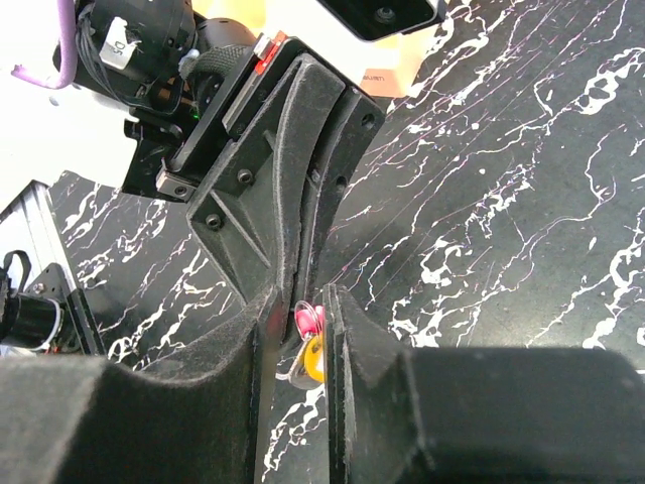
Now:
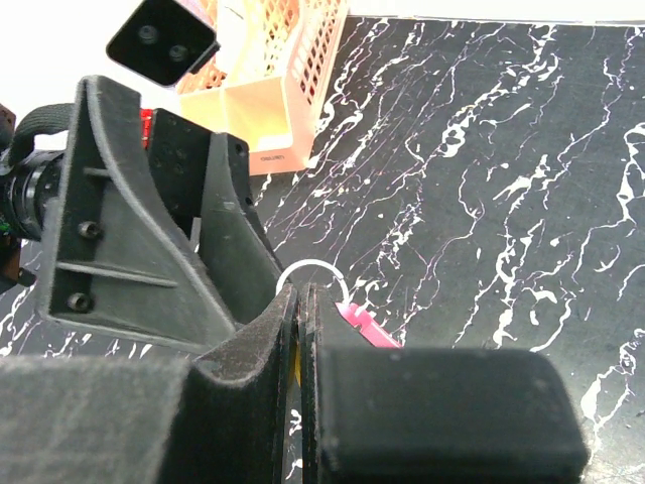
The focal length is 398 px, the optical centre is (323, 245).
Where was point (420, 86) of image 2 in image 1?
[574, 10]
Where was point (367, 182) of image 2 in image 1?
[475, 126]
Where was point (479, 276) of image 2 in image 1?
[585, 271]
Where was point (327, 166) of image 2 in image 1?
[430, 98]
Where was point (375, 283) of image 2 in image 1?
[457, 248]
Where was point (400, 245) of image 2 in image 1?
[497, 211]
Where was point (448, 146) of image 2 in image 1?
[591, 100]
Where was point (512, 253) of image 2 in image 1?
[637, 253]
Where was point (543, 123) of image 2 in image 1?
out of view
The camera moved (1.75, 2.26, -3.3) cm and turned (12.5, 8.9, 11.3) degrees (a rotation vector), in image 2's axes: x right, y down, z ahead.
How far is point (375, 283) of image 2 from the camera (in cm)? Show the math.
Same point in image 1: (457, 248)
Lens distortion: small
Without the rotation = (457, 248) rotated by (-12.5, -8.9, -11.3) degrees = (400, 314)
Shift in y = 314 - 283 = 31 px
Pixels from centre = 314 - 245 = 69 px
Depth = (focal length * move down - pixels from centre * move ahead) / shift = (398 * 2.26 - 69 * (-3.3)) / 31 = (899.48 - (-227.7)) / 31 = 1127.18 / 31 = 36.4 cm
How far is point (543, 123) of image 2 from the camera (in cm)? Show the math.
Same point in image 1: out of view, so can't triangulate
Depth by eye: about 37.9 cm
